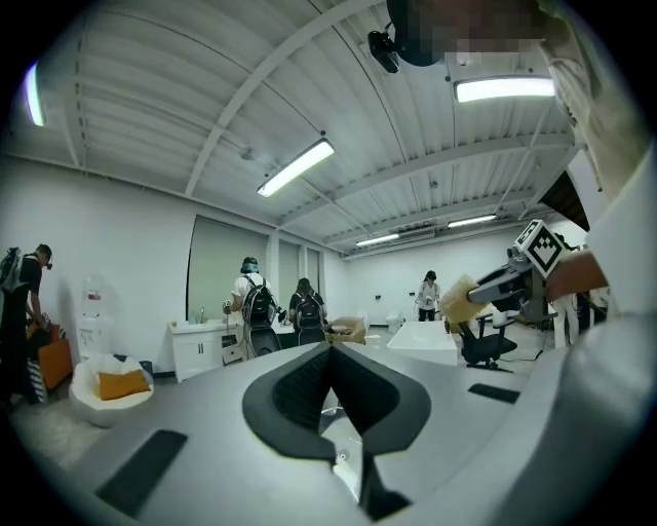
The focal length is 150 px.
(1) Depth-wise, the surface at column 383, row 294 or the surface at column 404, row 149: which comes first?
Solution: surface at column 404, row 149
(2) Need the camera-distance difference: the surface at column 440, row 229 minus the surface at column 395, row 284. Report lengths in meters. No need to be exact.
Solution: -0.9
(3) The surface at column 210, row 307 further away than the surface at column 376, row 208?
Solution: No
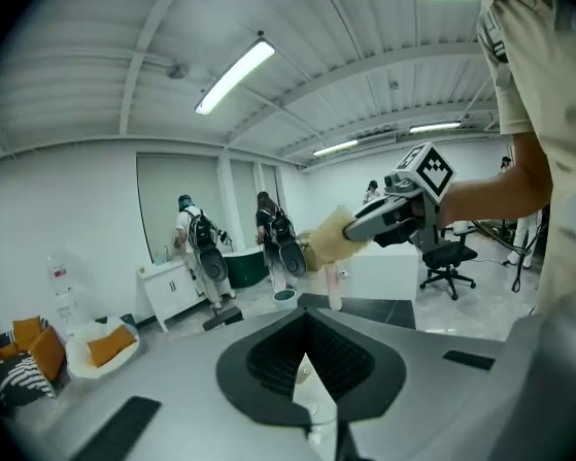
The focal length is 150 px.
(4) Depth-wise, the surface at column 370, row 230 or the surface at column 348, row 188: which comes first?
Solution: surface at column 370, row 230
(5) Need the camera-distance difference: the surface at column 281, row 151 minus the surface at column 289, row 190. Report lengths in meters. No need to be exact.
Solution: -0.7
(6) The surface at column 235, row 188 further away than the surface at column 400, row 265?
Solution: Yes
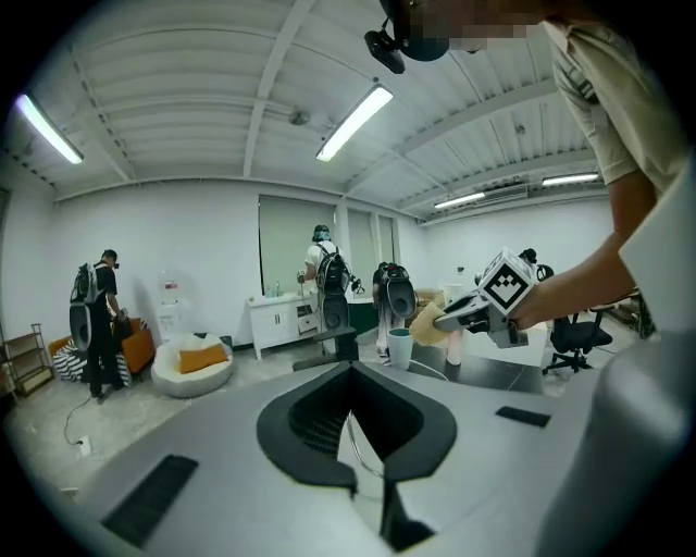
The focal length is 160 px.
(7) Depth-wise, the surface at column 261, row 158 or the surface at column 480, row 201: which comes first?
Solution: surface at column 261, row 158
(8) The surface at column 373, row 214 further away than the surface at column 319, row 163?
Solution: Yes
